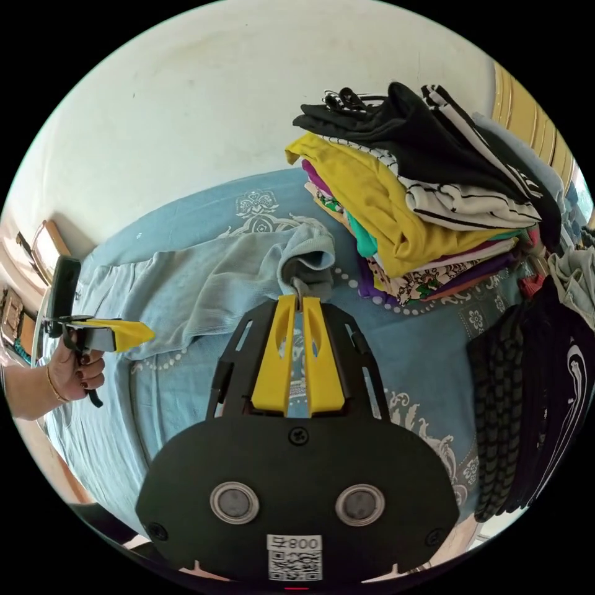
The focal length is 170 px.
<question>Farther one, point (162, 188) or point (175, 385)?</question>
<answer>point (162, 188)</answer>
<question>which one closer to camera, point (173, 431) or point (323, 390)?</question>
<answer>point (323, 390)</answer>
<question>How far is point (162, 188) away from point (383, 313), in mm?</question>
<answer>727 millimetres</answer>
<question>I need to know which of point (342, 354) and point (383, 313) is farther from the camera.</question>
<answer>point (383, 313)</answer>
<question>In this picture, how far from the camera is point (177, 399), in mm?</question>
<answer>196 millimetres</answer>
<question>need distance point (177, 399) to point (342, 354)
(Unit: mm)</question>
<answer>258 millimetres</answer>
